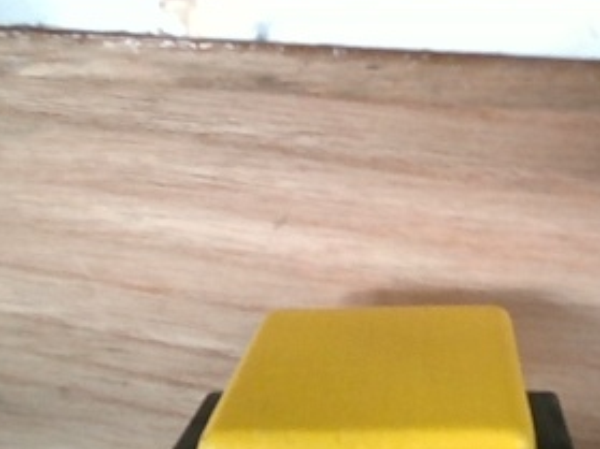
The range from the camera to pixel (97, 263) is 20 centimetres.
From the lens, pixel (360, 400) is about 13 centimetres away.
From the lens, pixel (72, 108) is about 20 centimetres away.
Seen from the camera, pixel (358, 252) lies at a depth of 19 centimetres.
The actual distance between pixel (278, 155) and pixel (358, 252) is close to 3 centimetres.
The range from the camera to pixel (596, 84) is 14 centimetres.
Relative to the camera, pixel (278, 155) sits at a depth of 19 centimetres.
